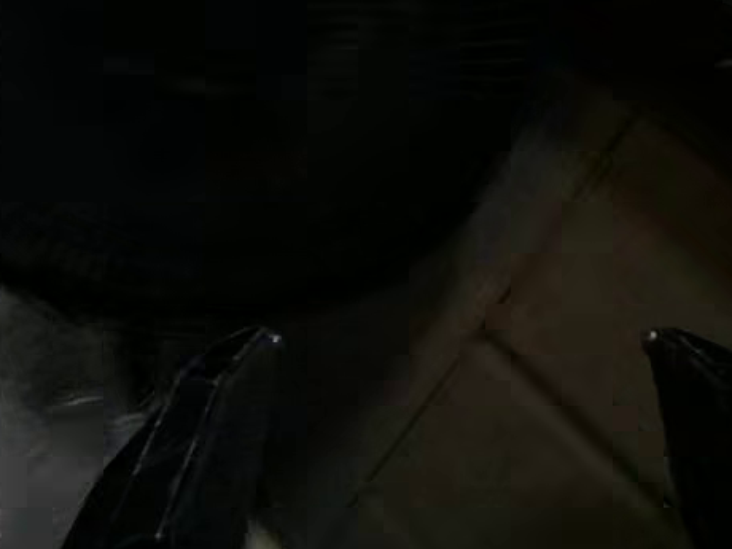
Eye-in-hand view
[INFO] range the spot at pixel <10, 140> to the spot at pixel <225, 347> (meters): 0.304
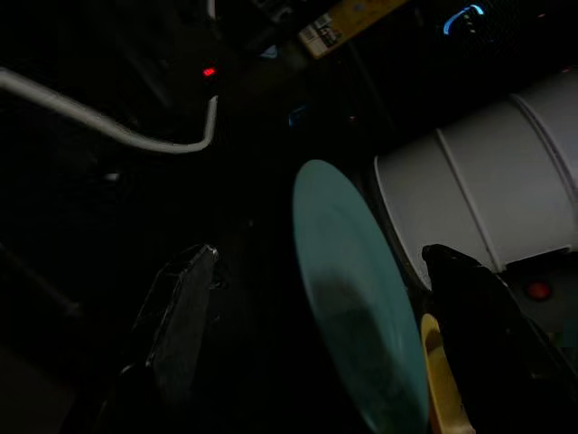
[INFO] range the spot at pixel <409, 270> to the spot at pixel <188, 388> (meters): 0.463
